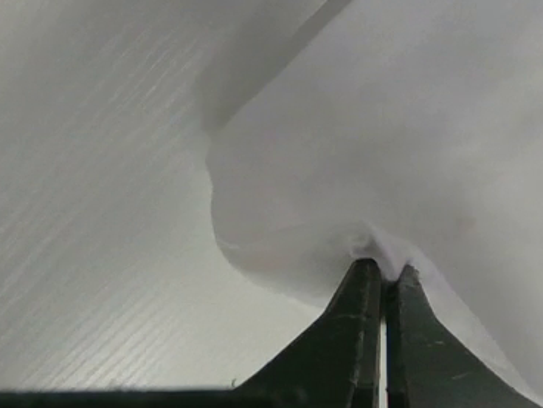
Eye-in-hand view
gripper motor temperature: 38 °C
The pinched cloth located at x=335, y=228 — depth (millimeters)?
204 mm
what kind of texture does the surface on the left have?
fine diagonal streaks
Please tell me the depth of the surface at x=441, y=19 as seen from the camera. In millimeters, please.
171 mm
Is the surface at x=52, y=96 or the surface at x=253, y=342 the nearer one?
The surface at x=52, y=96
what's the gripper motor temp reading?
The gripper motor temperature reads 38 °C.
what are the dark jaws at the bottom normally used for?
gripping and holding things
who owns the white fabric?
can't tell from the photo
